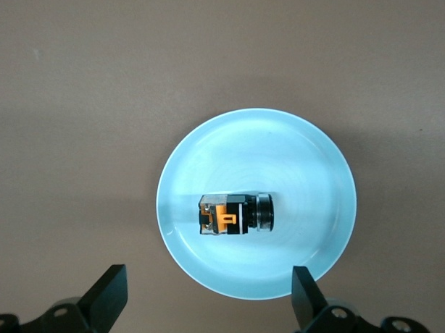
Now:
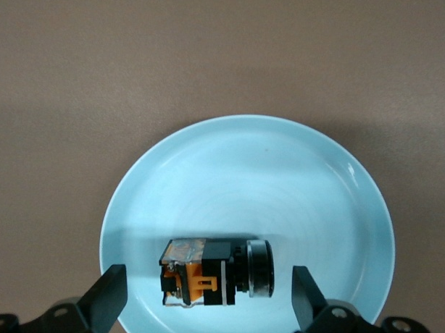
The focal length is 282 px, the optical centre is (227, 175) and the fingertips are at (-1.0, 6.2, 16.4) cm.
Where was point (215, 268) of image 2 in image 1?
[235, 208]
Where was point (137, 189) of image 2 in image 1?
[181, 159]
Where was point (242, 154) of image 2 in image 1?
[253, 135]
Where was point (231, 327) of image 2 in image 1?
[244, 257]
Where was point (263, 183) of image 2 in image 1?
[267, 156]
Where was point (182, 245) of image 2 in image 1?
[211, 197]
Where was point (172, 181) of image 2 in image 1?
[204, 154]
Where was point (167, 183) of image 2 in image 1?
[201, 155]
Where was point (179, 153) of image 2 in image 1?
[210, 134]
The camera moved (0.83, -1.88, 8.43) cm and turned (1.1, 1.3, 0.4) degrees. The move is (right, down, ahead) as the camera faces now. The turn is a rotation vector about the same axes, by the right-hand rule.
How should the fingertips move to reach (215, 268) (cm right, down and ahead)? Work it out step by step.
Same point in image 1: (235, 208)
Lens distortion: small
With the camera's turn undone = (235, 208) rotated by (-1.1, -1.3, -0.4) degrees = (229, 213)
Shift in y = 213 − 268 = -55 px
Pixels from centre = 213 − 175 = 38 px
Depth = (focal length × move down − pixels from centre × move ahead) / shift = (282 × (-1.88) − 38 × 8.43) / (-55) = (-530.16 − 320.34) / (-55) = -850.5 / (-55) = 15.5 cm
Right of the camera = (x − centre x) × depth / focal length = (215 − 227) × 15.5 / 282 = -0.7 cm
Down from the camera = (y − centre y) × depth / focal length = (268 − 175) × 15.5 / 282 = 5.1 cm
Offset = (right, down, depth) − fingertips = (-0.7, 5.1, 15.5) − (-1.0, 6.2, 16.4) = (0.3, -1.1, -0.9) cm
Would the fingertips close on that exact spot? maybe
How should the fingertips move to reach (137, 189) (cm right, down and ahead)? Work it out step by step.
Same point in image 1: (181, 159)
Lens distortion: small
With the camera's turn undone = (181, 159) rotated by (-1.1, -1.3, -0.4) degrees = (174, 165)
Shift in x = 174 − 137 = 37 px
Pixels from centre = 174 − 227 = -53 px
Depth = (focal length × move right − pixels from centre × move ahead) / shift = (282 × 0.83 − (-53) × 8.43) / 37 = (234.06 − (-446.79)) / 37 = 680.85 / 37 = 18.4 cm
Right of the camera = (x − centre x) × depth / focal length = (137 − 227) × 18.4 / 282 = -5.9 cm
Down from the camera = (y − centre y) × depth / focal length = (189 − 175) × 18.4 / 282 = 0.9 cm
Offset = (right, down, depth) − fingertips = (-5.9, 0.9, 18.4) − (-1.0, 6.2, 16.4) = (-4.9, -5.3, 2.0) cm
Would the fingertips close on that exact spot? no
